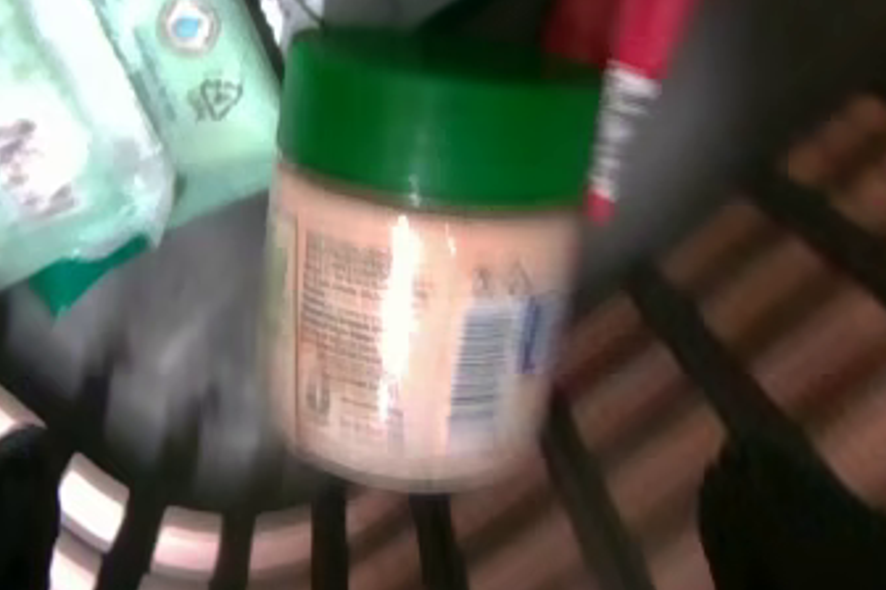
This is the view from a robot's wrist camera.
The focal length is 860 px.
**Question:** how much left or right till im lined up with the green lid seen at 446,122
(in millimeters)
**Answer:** right by 14 mm

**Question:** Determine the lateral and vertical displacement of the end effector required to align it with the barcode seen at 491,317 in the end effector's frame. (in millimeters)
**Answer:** right by 23 mm, then down by 23 mm

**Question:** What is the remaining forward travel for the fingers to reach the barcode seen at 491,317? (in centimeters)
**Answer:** ~6.3 cm

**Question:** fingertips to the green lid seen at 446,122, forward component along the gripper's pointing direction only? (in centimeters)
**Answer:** ~6.9 cm

